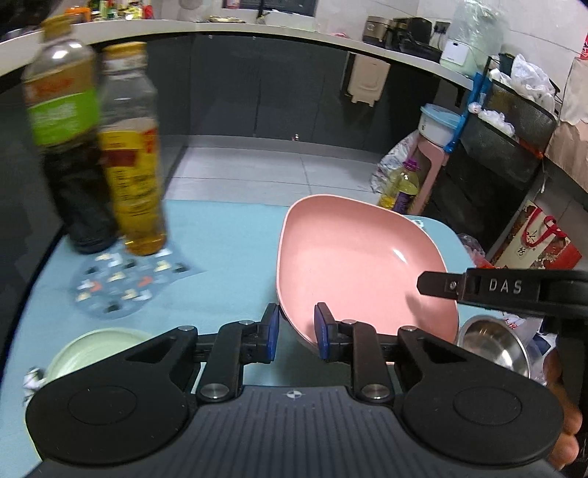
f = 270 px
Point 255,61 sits 117.3 cm from the camera.
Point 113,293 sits 22.7 cm from the camera.
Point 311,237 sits 21.2 cm from the camera.
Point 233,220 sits 33.0 cm from the camera.
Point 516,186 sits 69.1 cm from the camera.
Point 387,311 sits 18.6 cm from the camera.
